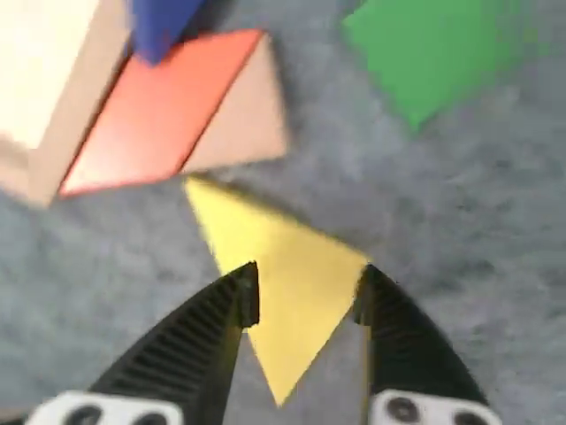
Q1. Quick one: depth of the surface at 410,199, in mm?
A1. 131 millimeters

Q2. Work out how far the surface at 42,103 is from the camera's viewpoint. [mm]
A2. 116 millimeters

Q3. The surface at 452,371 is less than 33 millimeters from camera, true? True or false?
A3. false

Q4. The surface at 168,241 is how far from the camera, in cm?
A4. 13.8 centimeters

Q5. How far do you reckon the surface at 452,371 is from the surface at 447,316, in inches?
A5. 2.8 inches

